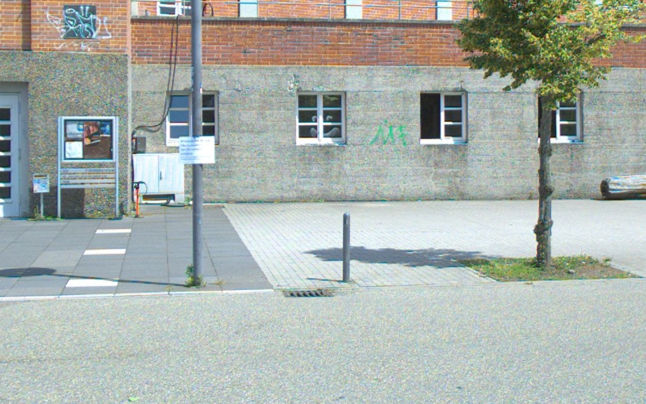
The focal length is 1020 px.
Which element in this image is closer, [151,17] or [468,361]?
[468,361]

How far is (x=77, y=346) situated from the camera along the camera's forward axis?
27.6 feet

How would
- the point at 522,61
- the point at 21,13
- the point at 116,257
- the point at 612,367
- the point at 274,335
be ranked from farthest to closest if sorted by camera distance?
the point at 21,13 > the point at 116,257 > the point at 522,61 > the point at 274,335 > the point at 612,367

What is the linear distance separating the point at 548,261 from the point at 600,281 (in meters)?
1.17

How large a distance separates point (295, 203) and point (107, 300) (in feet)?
40.9

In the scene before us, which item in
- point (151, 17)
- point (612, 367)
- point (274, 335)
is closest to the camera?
point (612, 367)

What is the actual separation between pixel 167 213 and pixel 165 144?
2.75 m

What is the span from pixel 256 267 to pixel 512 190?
12.4 m

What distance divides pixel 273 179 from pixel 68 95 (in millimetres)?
5487

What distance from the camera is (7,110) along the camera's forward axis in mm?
20170

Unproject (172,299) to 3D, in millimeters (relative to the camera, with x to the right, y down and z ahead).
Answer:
(-1590, 983, 11042)

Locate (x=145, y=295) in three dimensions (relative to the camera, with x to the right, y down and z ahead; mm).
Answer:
(-1938, 964, 11400)

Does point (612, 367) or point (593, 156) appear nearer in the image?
point (612, 367)

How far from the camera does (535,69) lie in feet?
43.0

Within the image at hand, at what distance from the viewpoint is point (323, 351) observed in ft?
26.3

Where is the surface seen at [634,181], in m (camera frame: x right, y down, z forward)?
(7.53, -0.46, 24.42)

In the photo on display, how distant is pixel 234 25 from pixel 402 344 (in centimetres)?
1612

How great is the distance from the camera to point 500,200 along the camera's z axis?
24092 mm

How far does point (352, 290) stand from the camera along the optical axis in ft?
38.0

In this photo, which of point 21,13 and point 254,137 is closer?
point 21,13

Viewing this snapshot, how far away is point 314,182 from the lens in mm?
23841

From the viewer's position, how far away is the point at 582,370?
23.7 ft

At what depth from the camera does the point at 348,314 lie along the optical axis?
9812mm
